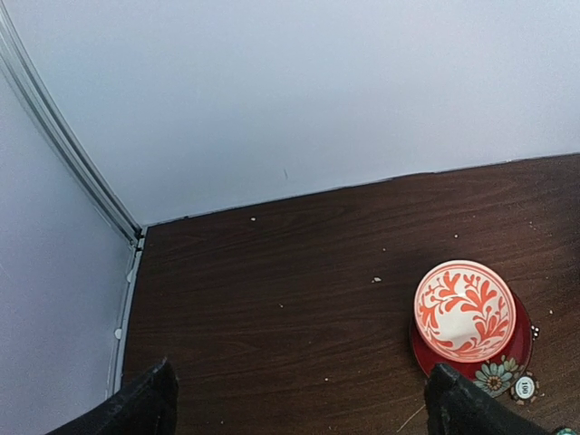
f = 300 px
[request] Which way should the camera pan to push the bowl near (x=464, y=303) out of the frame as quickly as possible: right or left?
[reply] left
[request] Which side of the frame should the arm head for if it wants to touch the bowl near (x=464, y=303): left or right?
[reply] right
